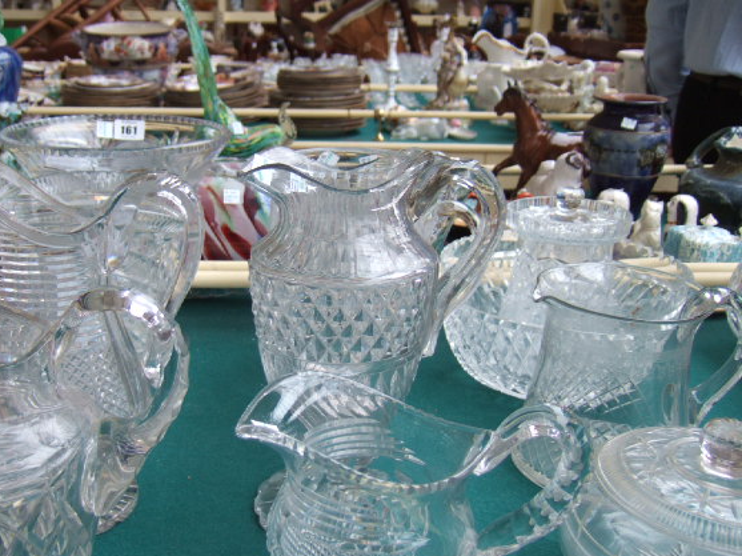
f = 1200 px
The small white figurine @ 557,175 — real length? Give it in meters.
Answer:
0.10 m
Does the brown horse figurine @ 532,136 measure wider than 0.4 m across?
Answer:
no
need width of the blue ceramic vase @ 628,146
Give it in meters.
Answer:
0.13 m
